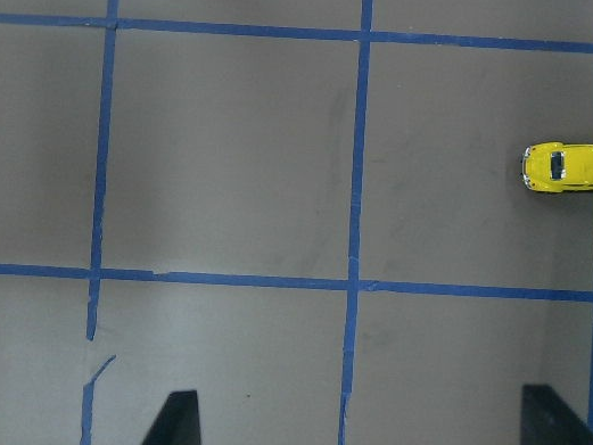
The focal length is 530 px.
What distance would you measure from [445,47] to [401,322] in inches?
10.59

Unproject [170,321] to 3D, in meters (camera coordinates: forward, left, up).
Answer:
(0.512, 0.120, -0.094)

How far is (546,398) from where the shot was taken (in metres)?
0.133

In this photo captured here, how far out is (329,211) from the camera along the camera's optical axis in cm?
50.4

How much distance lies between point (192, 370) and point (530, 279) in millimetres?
337

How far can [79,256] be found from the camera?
1.683ft

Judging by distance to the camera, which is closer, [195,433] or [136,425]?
[195,433]

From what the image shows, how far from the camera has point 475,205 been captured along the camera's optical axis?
0.501 metres

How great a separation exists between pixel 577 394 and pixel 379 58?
0.378 meters

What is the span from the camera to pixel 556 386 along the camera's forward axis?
1.652 ft

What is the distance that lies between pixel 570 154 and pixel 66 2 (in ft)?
1.614

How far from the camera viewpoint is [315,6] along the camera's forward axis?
0.498m

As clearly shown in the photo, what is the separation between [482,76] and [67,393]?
0.500 m

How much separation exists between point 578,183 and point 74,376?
50.4 cm

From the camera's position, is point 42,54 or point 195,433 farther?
point 42,54

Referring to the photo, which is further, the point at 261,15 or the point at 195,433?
the point at 261,15

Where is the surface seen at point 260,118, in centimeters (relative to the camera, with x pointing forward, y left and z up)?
(50.3, 3.5, 9.9)

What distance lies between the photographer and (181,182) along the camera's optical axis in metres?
0.508

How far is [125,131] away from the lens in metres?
0.508

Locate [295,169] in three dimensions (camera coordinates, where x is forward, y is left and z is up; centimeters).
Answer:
(50.4, 0.1, 5.1)

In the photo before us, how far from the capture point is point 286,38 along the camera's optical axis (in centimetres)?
50.0
